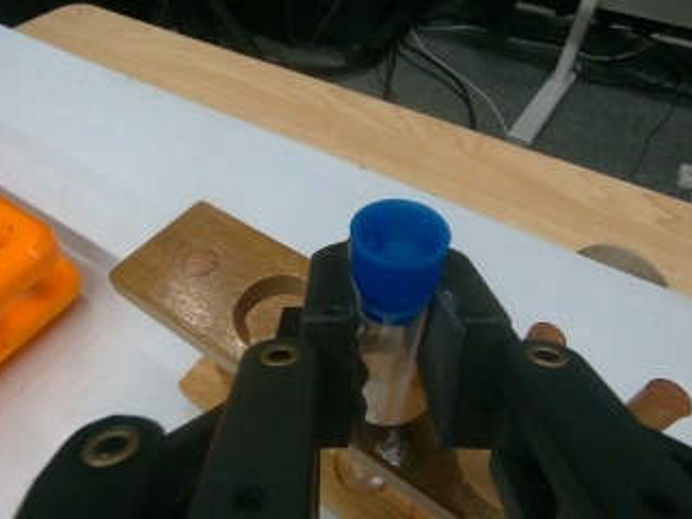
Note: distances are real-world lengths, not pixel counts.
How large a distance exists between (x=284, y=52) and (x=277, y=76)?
1164 mm

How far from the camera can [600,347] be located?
8.12 inches

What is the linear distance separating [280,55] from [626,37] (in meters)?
1.224

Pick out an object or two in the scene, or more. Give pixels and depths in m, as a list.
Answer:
- blue-capped tube (398, 293): 0.068 m

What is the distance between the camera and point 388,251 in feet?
0.234

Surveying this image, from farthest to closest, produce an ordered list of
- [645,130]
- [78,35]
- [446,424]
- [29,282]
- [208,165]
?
[645,130] → [78,35] → [208,165] → [29,282] → [446,424]

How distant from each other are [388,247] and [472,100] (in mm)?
1522

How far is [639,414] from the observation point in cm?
10.5

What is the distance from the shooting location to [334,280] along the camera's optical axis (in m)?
0.081

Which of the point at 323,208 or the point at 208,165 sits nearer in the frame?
the point at 323,208

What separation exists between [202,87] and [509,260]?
0.911ft

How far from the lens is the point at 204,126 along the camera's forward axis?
0.307 metres

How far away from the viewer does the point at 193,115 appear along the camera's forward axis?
0.315 metres

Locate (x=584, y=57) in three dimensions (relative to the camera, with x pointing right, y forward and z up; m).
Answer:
(0.803, 1.583, 0.681)

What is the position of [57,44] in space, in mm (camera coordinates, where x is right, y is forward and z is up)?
(-262, 418, 195)

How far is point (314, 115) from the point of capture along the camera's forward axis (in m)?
0.349

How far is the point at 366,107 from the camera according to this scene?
14.07 inches
